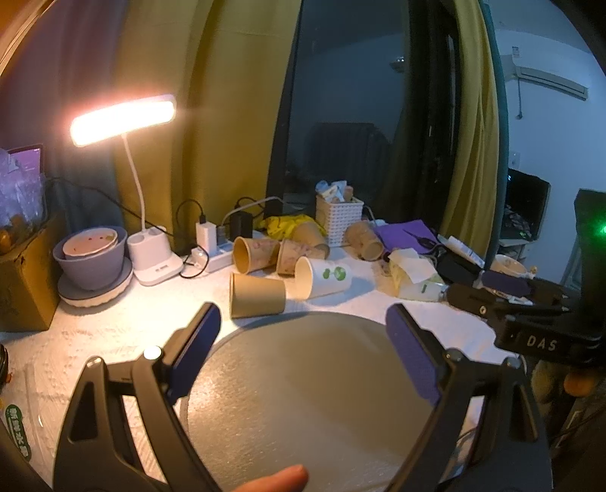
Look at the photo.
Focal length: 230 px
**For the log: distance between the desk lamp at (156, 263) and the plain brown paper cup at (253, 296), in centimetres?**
24.8

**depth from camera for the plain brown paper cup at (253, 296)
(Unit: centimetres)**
31.1

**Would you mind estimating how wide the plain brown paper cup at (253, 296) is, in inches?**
2.2

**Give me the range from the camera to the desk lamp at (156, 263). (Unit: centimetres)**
40.4

